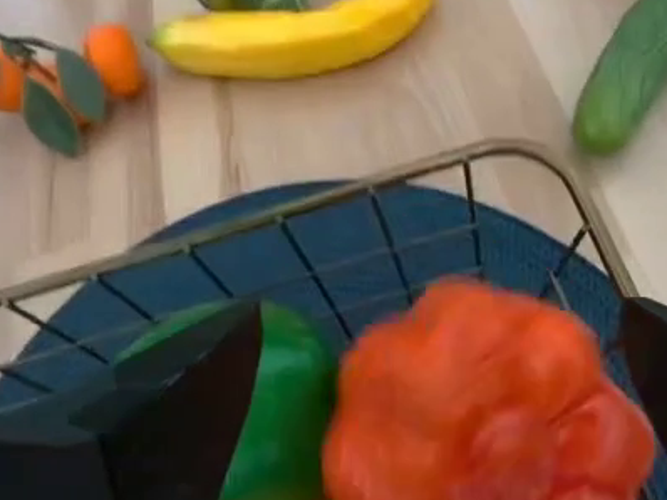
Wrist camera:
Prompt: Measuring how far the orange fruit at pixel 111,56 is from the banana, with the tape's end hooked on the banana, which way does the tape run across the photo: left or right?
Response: Left

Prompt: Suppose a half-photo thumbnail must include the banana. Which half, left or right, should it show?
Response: Left

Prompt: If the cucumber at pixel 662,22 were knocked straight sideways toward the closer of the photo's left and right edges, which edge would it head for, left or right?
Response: Right

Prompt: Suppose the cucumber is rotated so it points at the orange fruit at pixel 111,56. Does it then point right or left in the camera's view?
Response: Left

